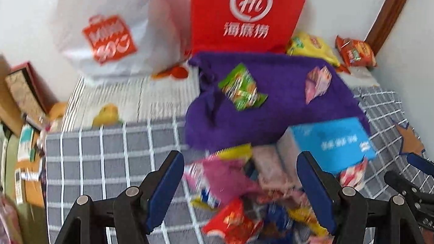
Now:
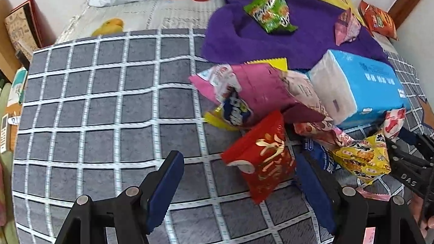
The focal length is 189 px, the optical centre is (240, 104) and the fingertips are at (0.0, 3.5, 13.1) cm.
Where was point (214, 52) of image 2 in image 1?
[193, 141]
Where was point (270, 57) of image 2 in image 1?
[238, 142]
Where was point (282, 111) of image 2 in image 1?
[241, 197]
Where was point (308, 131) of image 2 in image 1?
[270, 199]
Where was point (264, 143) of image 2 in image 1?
[229, 219]
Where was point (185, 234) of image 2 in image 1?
out of view
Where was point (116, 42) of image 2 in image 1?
[115, 136]
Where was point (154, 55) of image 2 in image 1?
[147, 145]
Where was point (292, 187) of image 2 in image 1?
[259, 240]
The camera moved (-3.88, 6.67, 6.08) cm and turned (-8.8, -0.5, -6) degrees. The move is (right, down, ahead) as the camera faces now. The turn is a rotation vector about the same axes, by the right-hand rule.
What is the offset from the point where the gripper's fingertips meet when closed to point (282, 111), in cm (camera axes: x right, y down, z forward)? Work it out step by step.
In image 1: (241, 197)
Lens distortion: too large to triangulate
Estimated depth: about 14.5 cm
Right of the camera = (x - centre x) * depth / focal length = (282 - 240) * 14.5 / 189 = 3.2 cm
Down from the camera = (y - centre y) * depth / focal length = (111 - 104) * 14.5 / 189 = 0.5 cm
From the fingertips = (right, down, depth) - fingertips = (3.2, 0.5, 14.5) - (0.0, 3.5, 13.1) = (3.2, -3.0, 1.4) cm
Would the fingertips close on that exact spot? no
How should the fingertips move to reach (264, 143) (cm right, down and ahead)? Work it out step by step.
In image 1: (229, 219)
Lens distortion: too large to triangulate
Estimated depth: about 13.2 cm
Right of the camera = (x - centre x) * depth / focal length = (264 - 240) * 13.2 / 189 = 1.7 cm
Down from the camera = (y - centre y) * depth / focal length = (143 - 104) * 13.2 / 189 = 2.7 cm
From the fingertips = (right, down, depth) - fingertips = (1.7, 2.7, 13.2) - (0.0, 3.5, 13.1) = (1.7, -0.8, 0.1) cm
Would the fingertips close on that exact spot? yes
